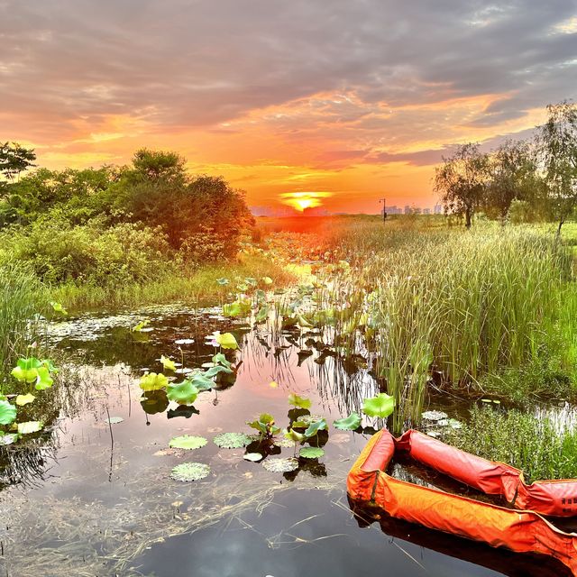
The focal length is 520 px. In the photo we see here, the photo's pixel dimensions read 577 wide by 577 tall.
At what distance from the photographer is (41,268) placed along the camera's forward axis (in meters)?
10.6

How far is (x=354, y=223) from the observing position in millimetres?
27438

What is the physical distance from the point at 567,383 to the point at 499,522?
306 centimetres

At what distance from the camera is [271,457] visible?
13.2ft

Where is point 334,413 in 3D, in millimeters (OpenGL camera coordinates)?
(444, -1194, -4965)

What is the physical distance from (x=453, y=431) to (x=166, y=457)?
236 cm

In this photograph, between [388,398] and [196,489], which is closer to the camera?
[196,489]

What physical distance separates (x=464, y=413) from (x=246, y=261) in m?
11.4

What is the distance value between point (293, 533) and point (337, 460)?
97cm

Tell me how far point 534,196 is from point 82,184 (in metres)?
15.9

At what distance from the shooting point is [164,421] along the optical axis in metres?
4.78

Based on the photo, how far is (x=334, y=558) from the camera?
9.56 feet

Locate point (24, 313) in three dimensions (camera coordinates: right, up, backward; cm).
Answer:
(-308, -29, -605)

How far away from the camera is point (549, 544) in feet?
8.96

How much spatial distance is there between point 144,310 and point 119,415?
471cm

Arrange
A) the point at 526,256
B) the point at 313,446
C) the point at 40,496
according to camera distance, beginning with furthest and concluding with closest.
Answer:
the point at 526,256
the point at 313,446
the point at 40,496

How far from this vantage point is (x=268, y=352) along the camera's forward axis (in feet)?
23.4

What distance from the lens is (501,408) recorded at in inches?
193

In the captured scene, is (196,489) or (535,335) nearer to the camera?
(196,489)

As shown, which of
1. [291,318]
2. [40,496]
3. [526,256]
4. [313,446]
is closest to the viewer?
[40,496]

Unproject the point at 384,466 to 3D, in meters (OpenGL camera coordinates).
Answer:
(0.65, -1.20, -3.51)

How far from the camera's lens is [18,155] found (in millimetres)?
24828
